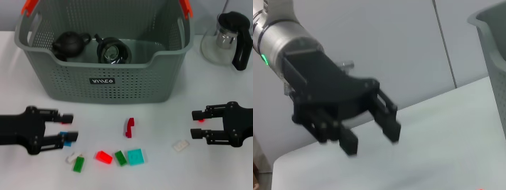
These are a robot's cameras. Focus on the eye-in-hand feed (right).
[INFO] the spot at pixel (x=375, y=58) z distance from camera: 33 in
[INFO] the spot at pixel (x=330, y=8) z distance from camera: 31 in
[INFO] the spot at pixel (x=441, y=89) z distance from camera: 34 in
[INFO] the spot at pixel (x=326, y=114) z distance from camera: 18 in
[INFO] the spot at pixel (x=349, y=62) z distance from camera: 33 in
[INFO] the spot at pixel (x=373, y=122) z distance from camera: 33 in
